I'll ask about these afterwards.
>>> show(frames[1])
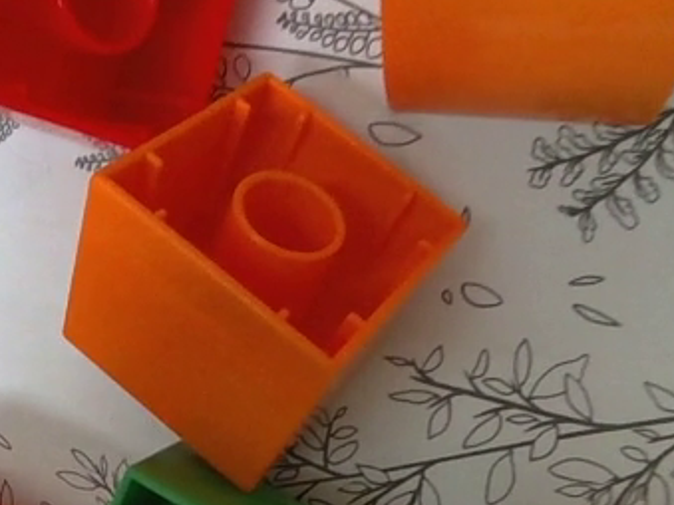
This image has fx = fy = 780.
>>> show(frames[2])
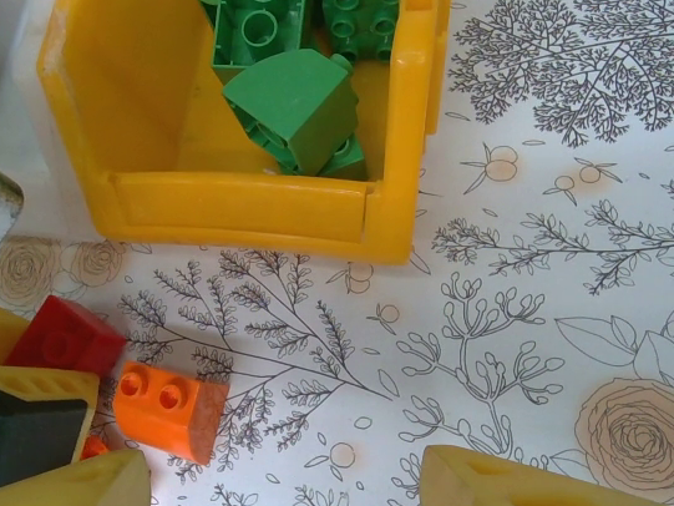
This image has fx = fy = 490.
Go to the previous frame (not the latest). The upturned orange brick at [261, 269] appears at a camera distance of 83 millimeters.
